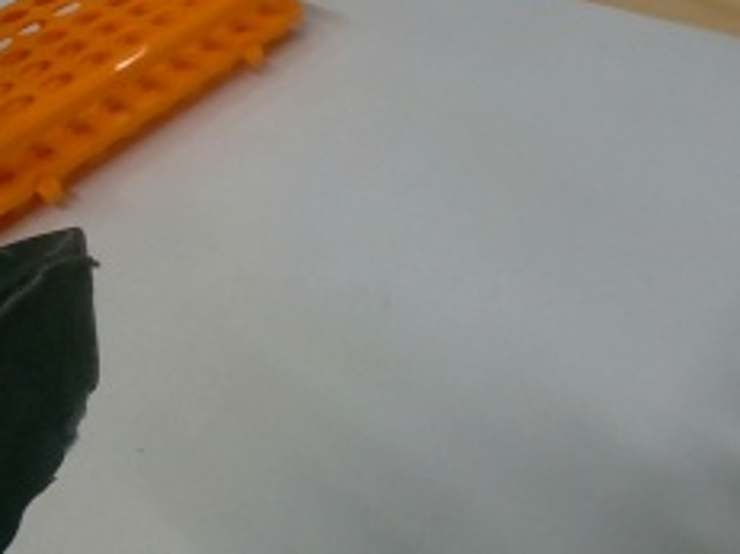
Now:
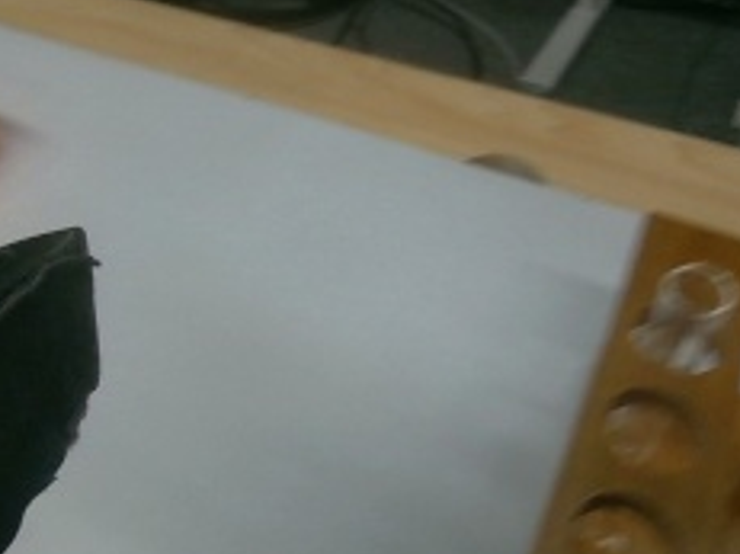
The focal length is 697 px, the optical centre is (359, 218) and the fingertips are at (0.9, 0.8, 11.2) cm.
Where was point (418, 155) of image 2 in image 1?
[714, 36]
